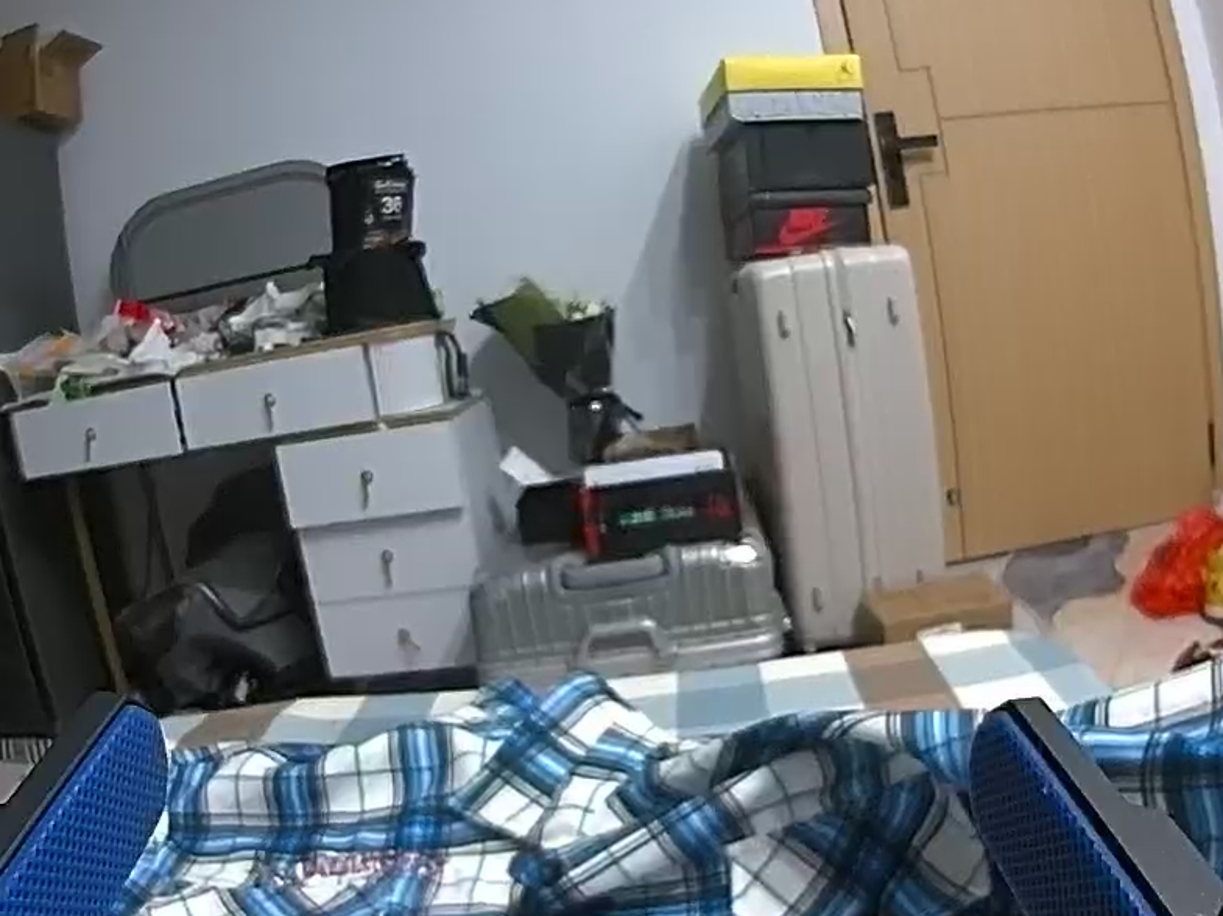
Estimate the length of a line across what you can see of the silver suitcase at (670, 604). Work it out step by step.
Actual span ≈ 45.2 cm
Opposite edges: (476, 627), (777, 592)
Span in the image = sqrt((777 - 476)^2 + (627 - 592)^2) = 303 px
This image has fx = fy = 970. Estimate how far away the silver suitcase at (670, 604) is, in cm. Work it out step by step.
Depth = focal length * actual span / span in the image = 970 * 45.2 / 303 = 144.7 cm
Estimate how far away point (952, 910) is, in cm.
31.9
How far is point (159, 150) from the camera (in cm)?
200.1
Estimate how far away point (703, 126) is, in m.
1.94
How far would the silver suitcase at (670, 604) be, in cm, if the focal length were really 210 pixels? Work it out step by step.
Depth = focal length * actual span / span in the image = 210 * 45.2 / 303 = 31.3 cm
